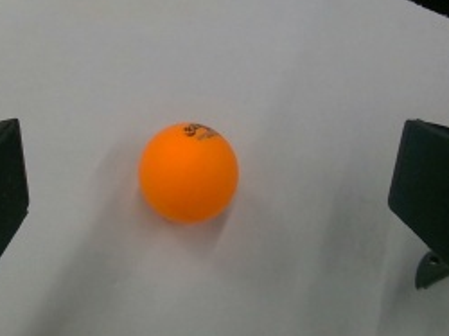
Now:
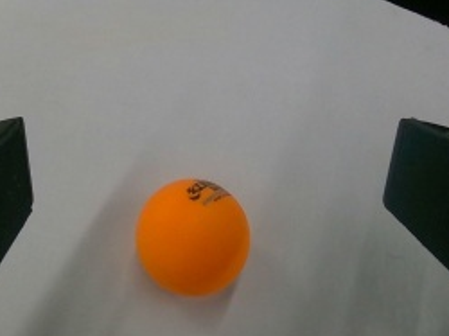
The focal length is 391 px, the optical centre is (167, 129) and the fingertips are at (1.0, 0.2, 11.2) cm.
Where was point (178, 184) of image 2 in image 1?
[175, 126]
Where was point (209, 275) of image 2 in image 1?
[203, 204]
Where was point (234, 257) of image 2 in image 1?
[225, 187]
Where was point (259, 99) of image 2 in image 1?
[248, 64]
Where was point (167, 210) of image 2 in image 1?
[166, 147]
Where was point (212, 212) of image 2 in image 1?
[205, 148]
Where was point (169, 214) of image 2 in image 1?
[168, 151]
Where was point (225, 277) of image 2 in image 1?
[217, 205]
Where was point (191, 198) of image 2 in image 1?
[187, 135]
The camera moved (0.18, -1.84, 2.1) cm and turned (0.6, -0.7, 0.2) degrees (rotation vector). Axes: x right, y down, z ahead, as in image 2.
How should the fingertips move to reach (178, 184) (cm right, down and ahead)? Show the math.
Match in image 1: (175, 126)
Lens distortion: small
Without the rotation = (175, 126) rotated by (-0.6, 0.7, -0.2) degrees = (180, 130)
Disparity in y = 130 - 184 = -54 px
Pixels from centre = 130 - 129 = 1 px
Depth = (focal length * move down - pixels from centre * move ahead) / disparity = (391 * (-1.84) - 1 * 2.1) / (-54) = (-719.44 - 2.1) / (-54) = -721.54 / (-54) = 13.4 cm
Right of the camera = (x - centre x) * depth / focal length = (178 - 167) * 13.4 / 391 = 0.4 cm
Down from the camera = (y - centre y) * depth / focal length = (184 - 129) * 13.4 / 391 = 1.9 cm
Offset = (right, down, depth) - fingertips = (0.4, 1.9, 13.4) - (1.0, 0.2, 11.2) = (-0.6, 1.7, 2.2) cm
Between the fingers? no
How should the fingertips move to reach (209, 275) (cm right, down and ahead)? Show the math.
Match in image 1: (203, 204)
Lens distortion: small
Without the rotation = (203, 204) rotated by (-0.6, 0.7, -0.2) degrees = (208, 208)
Disparity in y = 208 - 275 = -67 px
Pixels from centre = 208 - 129 = 79 px
Depth = (focal length * move down - pixels from centre * move ahead) / disparity = (391 * (-1.84) - 79 * 2.1) / (-67) = (-719.44 - 165.9) / (-67) = -885.34 / (-67) = 13.2 cm
Right of the camera = (x - centre x) * depth / focal length = (209 - 167) * 13.2 / 391 = 1.4 cm
Down from the camera = (y - centre y) * depth / focal length = (275 - 129) * 13.2 / 391 = 4.9 cm
Offset = (right, down, depth) - fingertips = (1.4, 4.9, 13.2) - (1.0, 0.2, 11.2) = (0.4, 4.7, 2.0) cm
Between the fingers? no
